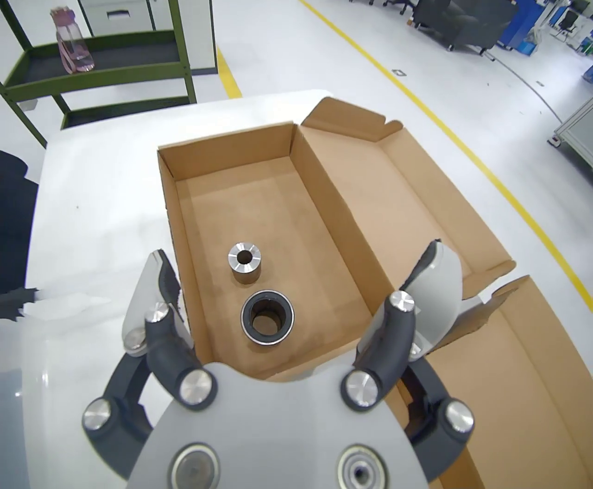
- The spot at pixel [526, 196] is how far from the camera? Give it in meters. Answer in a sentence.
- From the lens, the spot at pixel [526, 196] is about 1.293 meters away.
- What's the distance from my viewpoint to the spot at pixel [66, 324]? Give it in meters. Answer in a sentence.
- The estimated depth of the spot at pixel [66, 324] from the camera is 0.253 meters.
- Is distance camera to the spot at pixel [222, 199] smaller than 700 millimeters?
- yes
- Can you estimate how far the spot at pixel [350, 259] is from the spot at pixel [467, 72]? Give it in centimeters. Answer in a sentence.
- The vector from the spot at pixel [467, 72] to the spot at pixel [350, 259] has a length of 297.5 centimeters.
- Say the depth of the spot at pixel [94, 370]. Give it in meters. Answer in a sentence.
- In camera coordinates, the spot at pixel [94, 370] has a depth of 0.236 meters.
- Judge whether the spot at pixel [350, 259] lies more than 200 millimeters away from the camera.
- yes
